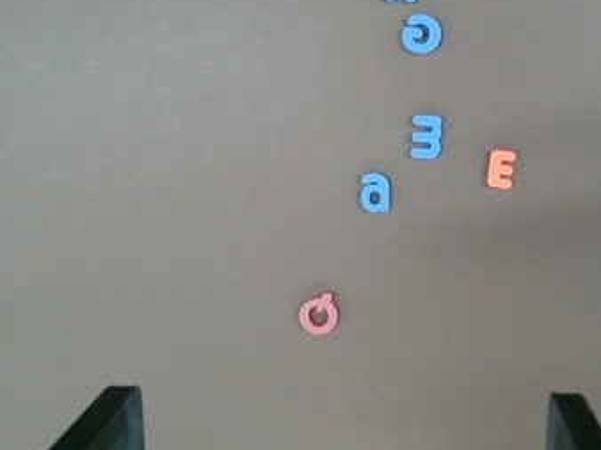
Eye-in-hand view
With the gripper as reference, the orange letter sits to the right.
Aligning the fingers with the orange letter, as seen in the wrist camera, takes a vertical move of 2 cm up.
The remaining forward travel before the fingers are even with the orange letter is 43 cm.
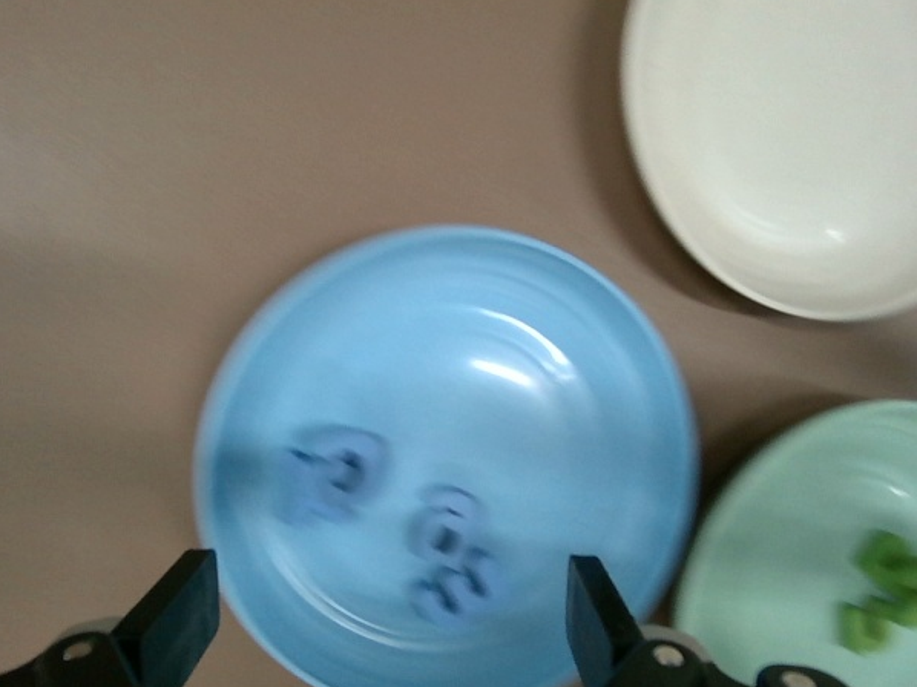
With the gripper as reference, the blue plate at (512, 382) sits to the right.
Aligning the fingers with the blue plate, as seen in the wrist camera, takes a vertical move of 4 cm up.
The remaining forward travel before the fingers are even with the blue plate is 10 cm.
